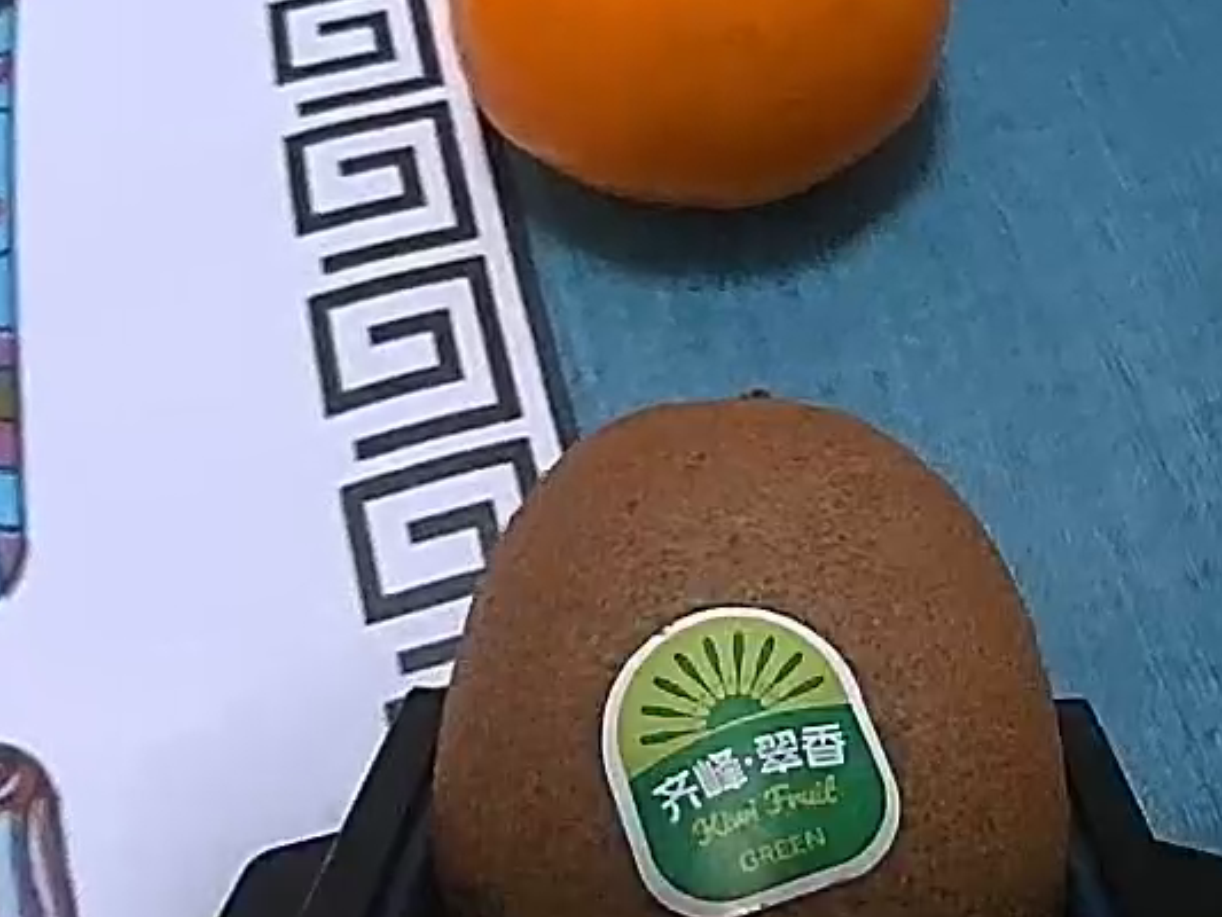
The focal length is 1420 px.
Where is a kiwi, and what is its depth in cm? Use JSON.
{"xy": [753, 780], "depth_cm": 8.7}
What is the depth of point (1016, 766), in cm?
9.4
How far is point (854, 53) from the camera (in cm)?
14.5
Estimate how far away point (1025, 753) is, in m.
0.10
